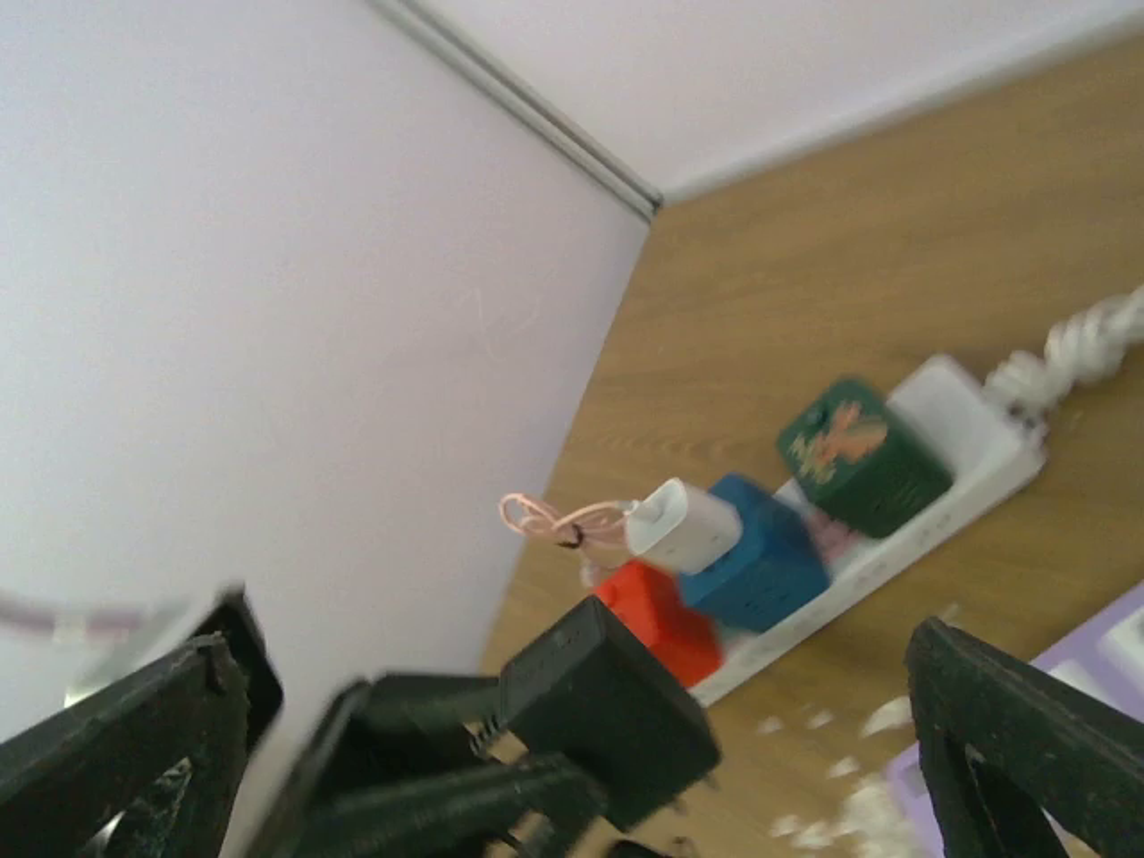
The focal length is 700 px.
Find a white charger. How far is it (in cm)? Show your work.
Position in the image: (681, 528)
Endpoints: (663, 566), (701, 490)
Apparent span = sqrt((701 - 663)^2 + (566 - 490)^2) = 85 px
Real span: about 4.6 cm
Depth = focal length * real span / apparent span = 700 * 4.6 / 85 = 37.9 cm
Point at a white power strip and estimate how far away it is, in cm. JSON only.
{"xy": [994, 454], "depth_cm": 33.5}
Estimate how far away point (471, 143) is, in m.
0.72
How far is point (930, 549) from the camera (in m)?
0.37
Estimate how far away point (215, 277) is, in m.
0.60
